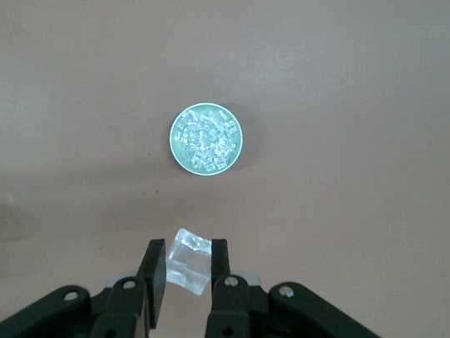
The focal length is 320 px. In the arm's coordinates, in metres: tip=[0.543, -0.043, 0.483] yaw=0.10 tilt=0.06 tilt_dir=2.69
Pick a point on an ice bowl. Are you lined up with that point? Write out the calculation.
Ice bowl: pixel (206, 138)
Spot straight below the gripper: (190, 246)
Error right in the image ≈ -0.011 m (measured parallel to the ground, though from here the point appears right of the landing spot)
Error up in the image ≈ 0.023 m
Image right, in the arm's axes = (cos(yaw), sin(yaw)) = (cos(0.10), sin(0.10)) = (0.995, 0.100)
Image up, in the arm's axes = (-sin(yaw), cos(yaw)) = (-0.100, 0.995)
Move = error right · image right + error up · image up = -0.011 · (0.995, 0.100) + 0.023 · (-0.100, 0.995) = (-0.013, 0.022) m
Target = tip + move = (0.543, -0.043) + (-0.013, 0.022) = (0.530, -0.021) m
Distance to move = √((-0.013)² + 0.022²) = 0.026 m
Lined up (within 0.02 m)? 0.026 ≥ 0.02, so no
